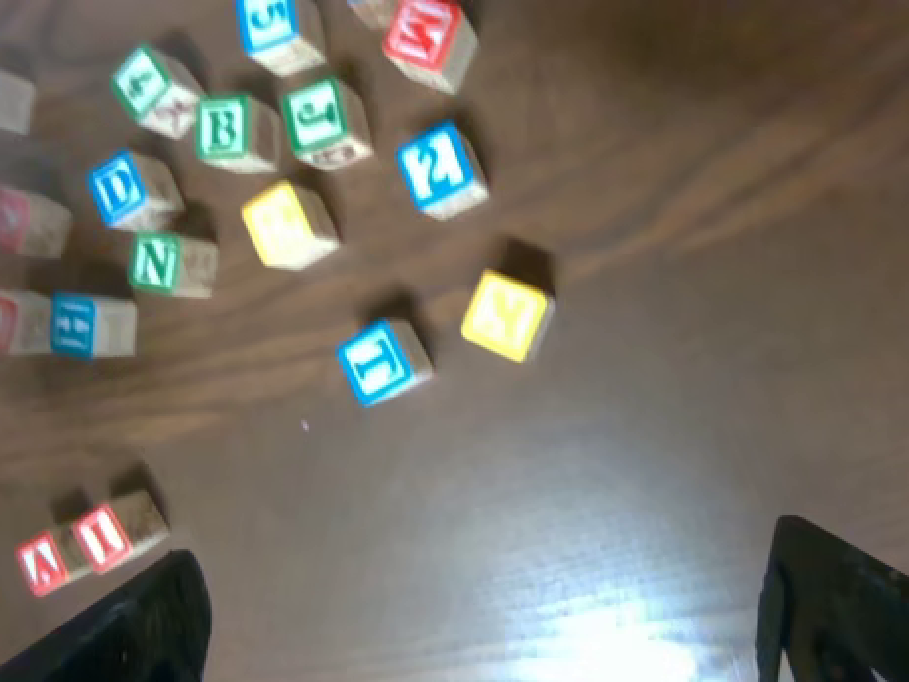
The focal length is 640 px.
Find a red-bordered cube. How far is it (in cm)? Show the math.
Position in the image: (101, 534)
Edge pixels: (88, 514), (118, 566)
Size in pixels = √((118 - 88)² + (566 - 514)²) = 60 px
Physical size ≈ 3.3 cm
Depth = focal length · physical size / size in pixels = 640 · 3.3 / 60 = 35.2 cm
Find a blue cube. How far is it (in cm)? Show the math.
Position in the image: (440, 165)
Edge pixels: (423, 135), (461, 212)
Size in pixels = √((461 - 423)² + (212 - 135)²) = 86 px
Physical size ≈ 3.8 cm
Depth = focal length · physical size / size in pixels = 640 · 3.8 / 86 = 28.3 cm
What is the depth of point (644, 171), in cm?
29.3
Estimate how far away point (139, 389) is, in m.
0.373
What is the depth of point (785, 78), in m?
0.276
